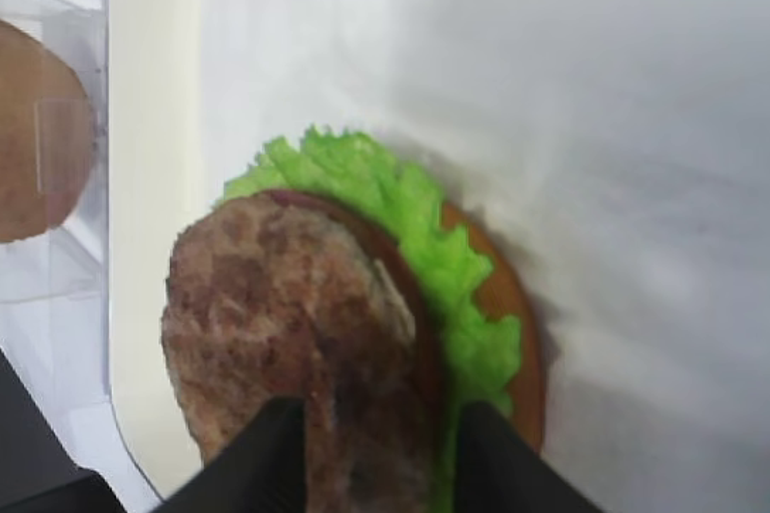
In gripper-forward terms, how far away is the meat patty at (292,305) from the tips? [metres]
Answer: about 0.023 metres
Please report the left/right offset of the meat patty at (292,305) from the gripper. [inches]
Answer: 0.7 inches to the left
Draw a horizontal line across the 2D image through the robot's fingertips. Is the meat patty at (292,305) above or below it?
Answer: above
